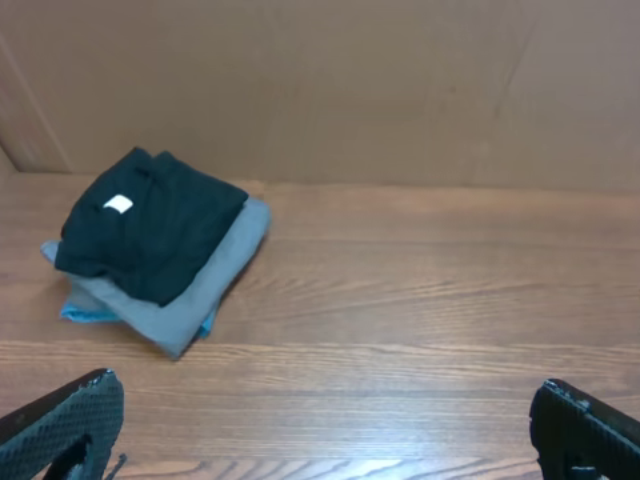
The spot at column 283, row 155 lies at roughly 33.2 in from the camera.
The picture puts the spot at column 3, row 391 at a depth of 22.8 in.
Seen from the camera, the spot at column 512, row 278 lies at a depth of 29.7 in.
